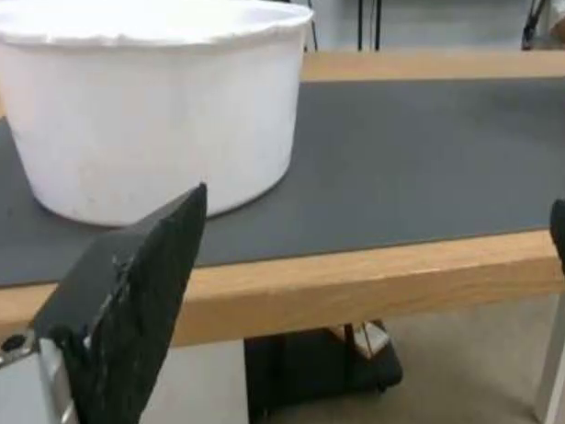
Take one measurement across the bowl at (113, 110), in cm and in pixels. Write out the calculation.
Physical size ≈ 18.6 cm
Edge pixels: (5, 113), (296, 106)
Size in the image = √((296 - 5)² + (113 - 106)²) = 291 px
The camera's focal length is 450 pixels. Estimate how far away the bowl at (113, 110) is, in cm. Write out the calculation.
Depth = focal length · physical size / size in the image = 450 · 18.6 / 291 = 28.8 cm
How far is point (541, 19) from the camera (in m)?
2.250
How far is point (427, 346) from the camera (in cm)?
148.2
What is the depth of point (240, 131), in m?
0.304
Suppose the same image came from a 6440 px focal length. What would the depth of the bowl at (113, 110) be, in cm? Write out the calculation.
Depth = focal length · physical size / size in the image = 6440 · 18.6 / 291 = 411.6 cm
